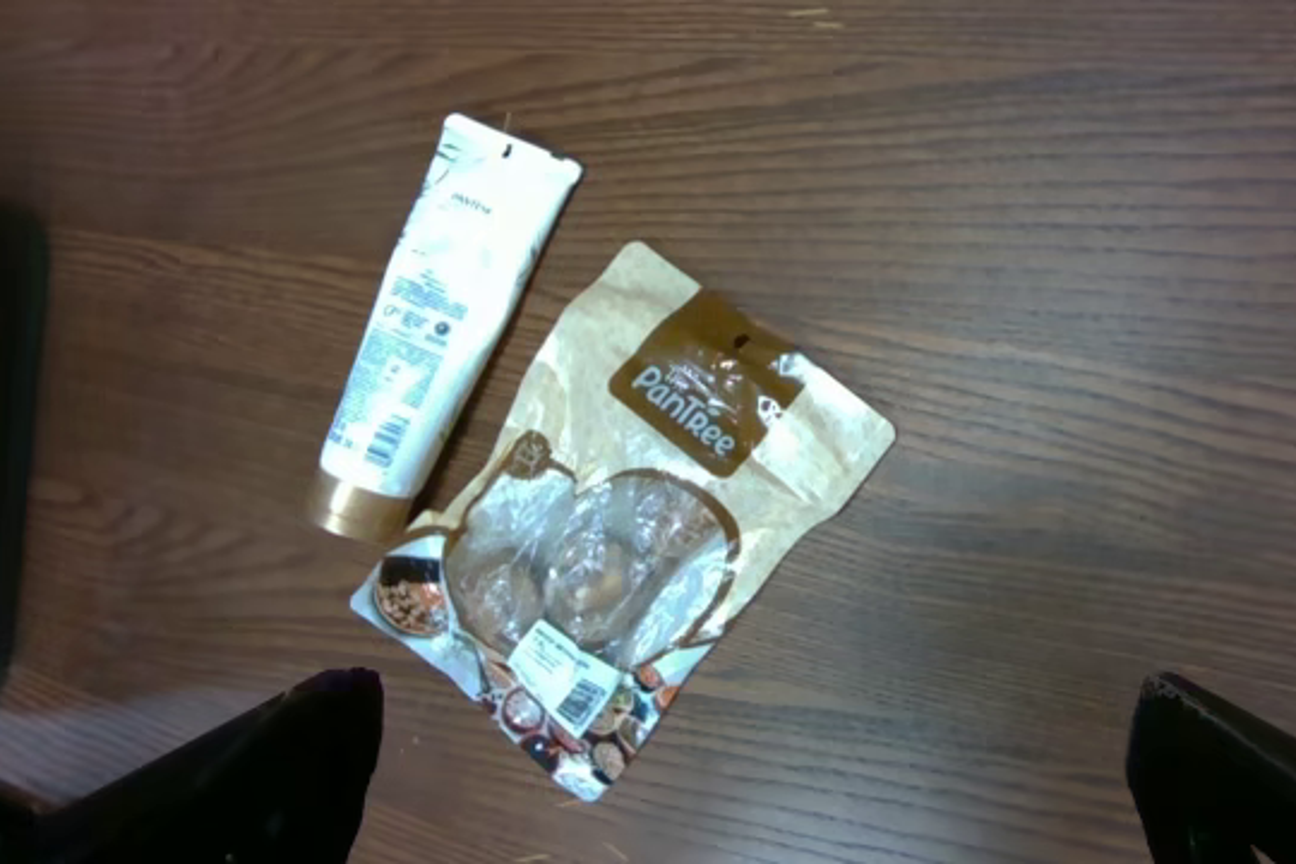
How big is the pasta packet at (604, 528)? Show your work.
Real span ≈ 22.8 cm
Opposite edges: (468, 692), (767, 332)
Span in pixels = sqrt((767 - 468)^2 + (692 - 332)^2) = 468 px
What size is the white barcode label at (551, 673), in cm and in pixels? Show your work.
Real span ≈ 4.8 cm
Opposite edges: (517, 650), (600, 707)
Span in pixels = sqrt((600 - 517)^2 + (707 - 650)^2) = 101 px
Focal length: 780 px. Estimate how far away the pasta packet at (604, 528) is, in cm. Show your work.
Distance from the camera = focal length * real span / span in pixels = 780 * 22.8 / 468 = 38.0 cm
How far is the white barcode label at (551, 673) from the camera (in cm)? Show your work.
Distance from the camera = focal length * real span / span in pixels = 780 * 4.8 / 101 = 37.1 cm
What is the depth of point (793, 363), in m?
0.351
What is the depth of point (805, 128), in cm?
36.1
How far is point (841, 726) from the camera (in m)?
0.343
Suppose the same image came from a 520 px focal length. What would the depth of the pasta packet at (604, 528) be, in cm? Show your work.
Distance from the camera = focal length * real span / span in pixels = 520 * 22.8 / 468 = 25.3 cm
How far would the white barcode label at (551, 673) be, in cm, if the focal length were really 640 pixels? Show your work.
Distance from the camera = focal length * real span / span in pixels = 640 * 4.8 / 101 = 30.4 cm
